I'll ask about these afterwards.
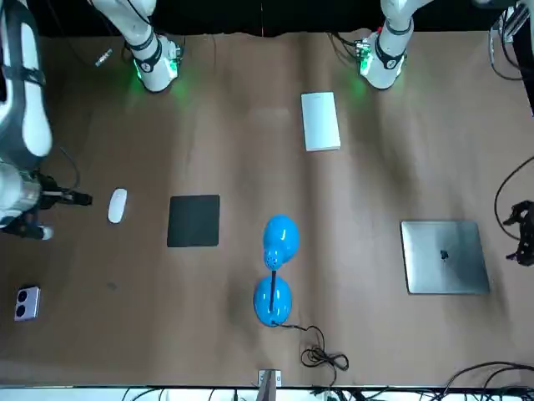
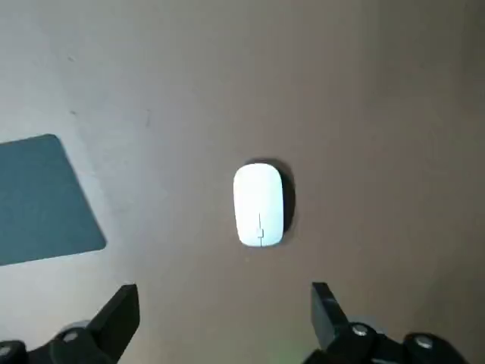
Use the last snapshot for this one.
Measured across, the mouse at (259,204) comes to 6.1 centimeters.
